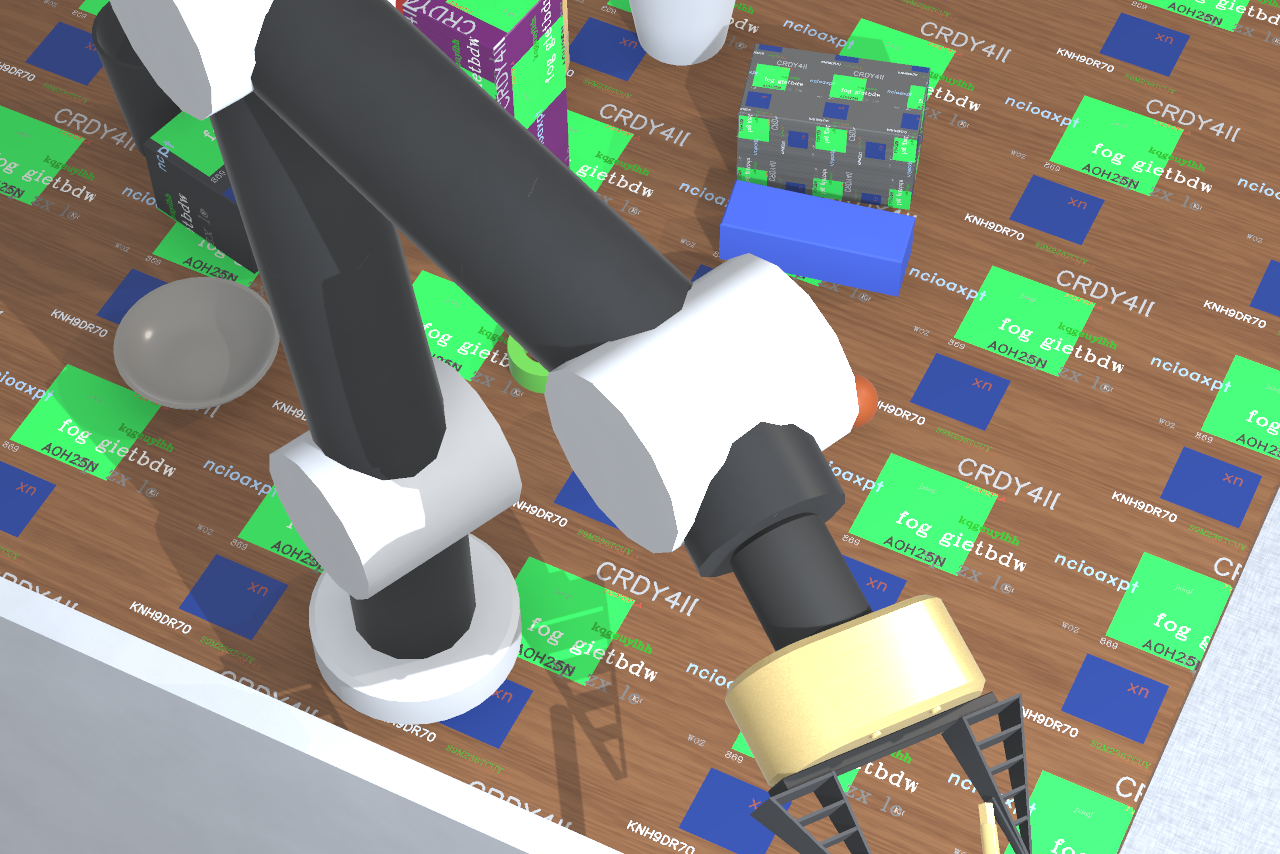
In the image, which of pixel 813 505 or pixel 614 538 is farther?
pixel 614 538

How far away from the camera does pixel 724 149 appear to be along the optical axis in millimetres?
1921

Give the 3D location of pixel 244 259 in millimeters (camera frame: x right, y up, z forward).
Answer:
(-265, 112, 1854)

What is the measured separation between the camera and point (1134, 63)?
1.965m

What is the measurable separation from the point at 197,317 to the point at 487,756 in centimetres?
38.5

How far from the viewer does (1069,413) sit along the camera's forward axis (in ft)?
5.860

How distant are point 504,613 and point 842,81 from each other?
45.2 cm

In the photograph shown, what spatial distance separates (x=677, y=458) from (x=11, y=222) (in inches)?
32.92

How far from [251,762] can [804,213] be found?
2.027ft

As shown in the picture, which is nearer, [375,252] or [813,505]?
[813,505]

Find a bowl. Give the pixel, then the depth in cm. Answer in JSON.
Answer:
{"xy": [196, 343], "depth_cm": 182.1}

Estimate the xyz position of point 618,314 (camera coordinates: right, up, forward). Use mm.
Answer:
(-10, 50, 1228)

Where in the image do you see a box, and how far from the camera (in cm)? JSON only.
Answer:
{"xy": [832, 125], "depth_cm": 183.4}

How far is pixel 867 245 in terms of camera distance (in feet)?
5.973

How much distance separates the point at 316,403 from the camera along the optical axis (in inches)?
57.95

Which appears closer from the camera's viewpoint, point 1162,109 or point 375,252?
point 375,252

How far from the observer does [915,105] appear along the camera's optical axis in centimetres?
184.3

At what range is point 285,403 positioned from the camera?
1796 mm

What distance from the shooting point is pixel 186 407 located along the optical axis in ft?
5.786
